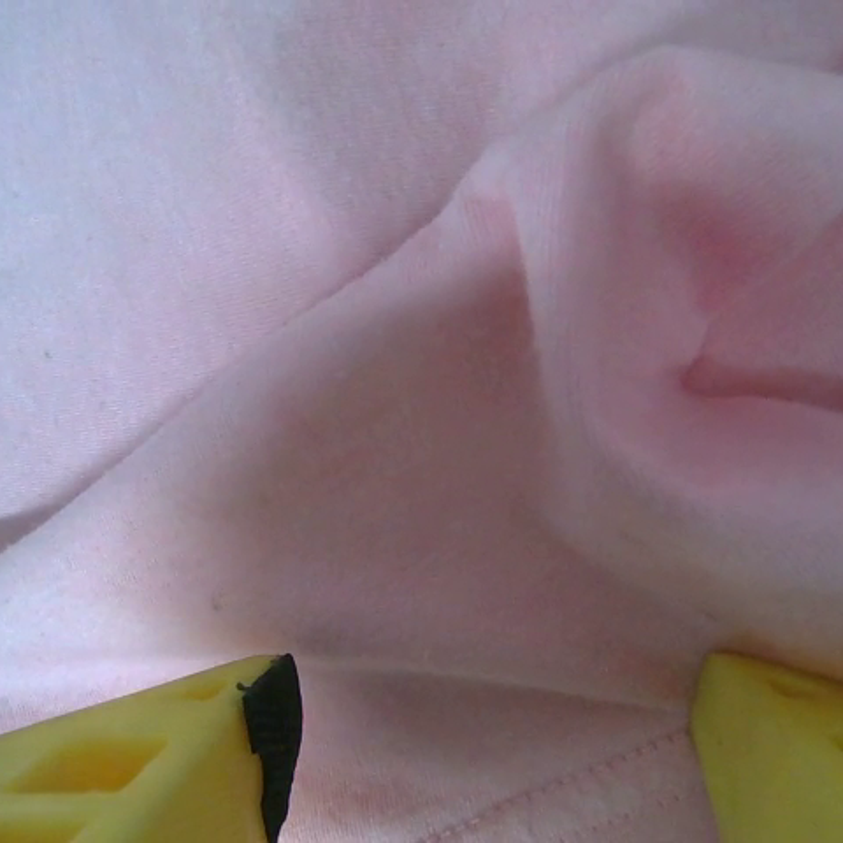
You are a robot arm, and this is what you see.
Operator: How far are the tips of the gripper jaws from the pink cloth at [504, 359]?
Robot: about 45 mm
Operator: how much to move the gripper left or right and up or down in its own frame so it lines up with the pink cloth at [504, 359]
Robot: right by 1 mm, then up by 41 mm
